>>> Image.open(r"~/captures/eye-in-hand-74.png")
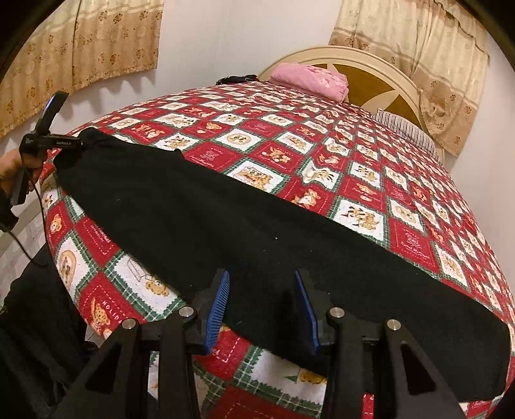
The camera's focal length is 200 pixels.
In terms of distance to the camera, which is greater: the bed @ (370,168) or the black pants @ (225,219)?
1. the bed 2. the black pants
1
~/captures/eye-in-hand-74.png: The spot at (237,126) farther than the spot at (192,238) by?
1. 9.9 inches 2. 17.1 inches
1
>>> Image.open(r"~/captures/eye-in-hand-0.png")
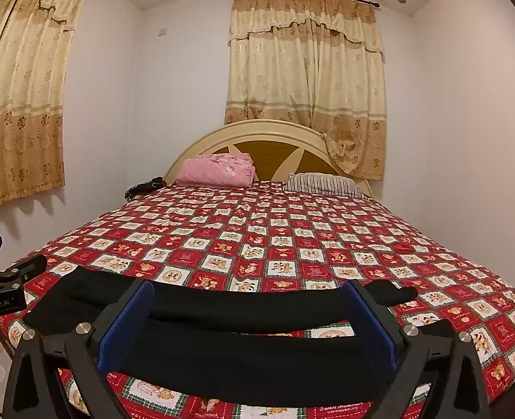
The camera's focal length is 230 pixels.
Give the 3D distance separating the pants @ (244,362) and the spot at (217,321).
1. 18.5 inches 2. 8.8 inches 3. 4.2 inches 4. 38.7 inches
3
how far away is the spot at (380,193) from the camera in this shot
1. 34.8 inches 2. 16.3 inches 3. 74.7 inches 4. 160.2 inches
3
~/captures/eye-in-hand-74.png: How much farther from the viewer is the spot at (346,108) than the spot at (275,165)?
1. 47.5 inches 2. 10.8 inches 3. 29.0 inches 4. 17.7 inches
3
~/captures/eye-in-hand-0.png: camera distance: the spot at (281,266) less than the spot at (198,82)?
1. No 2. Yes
2
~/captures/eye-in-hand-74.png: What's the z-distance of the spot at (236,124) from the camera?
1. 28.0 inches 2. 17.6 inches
2
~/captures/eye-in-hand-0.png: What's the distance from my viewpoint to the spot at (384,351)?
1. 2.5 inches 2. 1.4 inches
1
